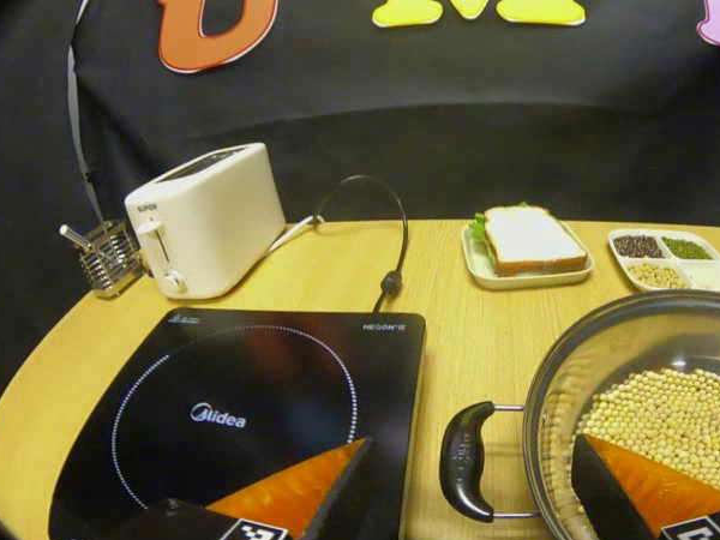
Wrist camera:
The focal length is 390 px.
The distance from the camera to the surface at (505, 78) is 19.6 inches.
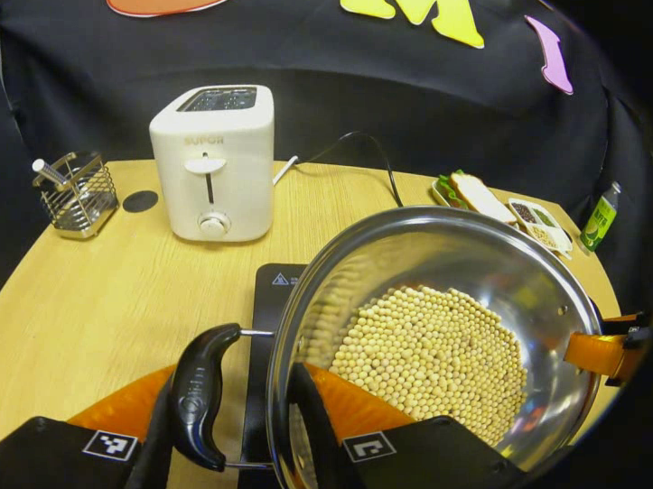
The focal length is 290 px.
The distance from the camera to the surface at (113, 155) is 17.2 inches.
